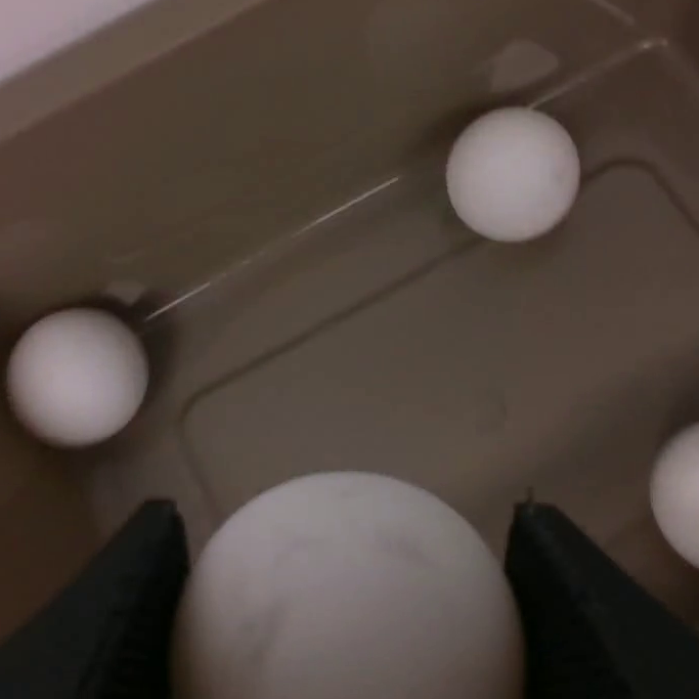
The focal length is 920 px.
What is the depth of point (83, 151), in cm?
23.5
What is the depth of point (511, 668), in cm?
9.5
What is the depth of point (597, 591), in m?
0.091
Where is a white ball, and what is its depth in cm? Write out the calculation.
Location: (513, 163)
Edge pixels: (513, 107), (513, 241)
Span in the image = 241 - 107 = 134 px
True span ~ 4.0 cm
Depth = focal length * true span / span in the image = 920 * 4.0 / 134 = 27.5 cm
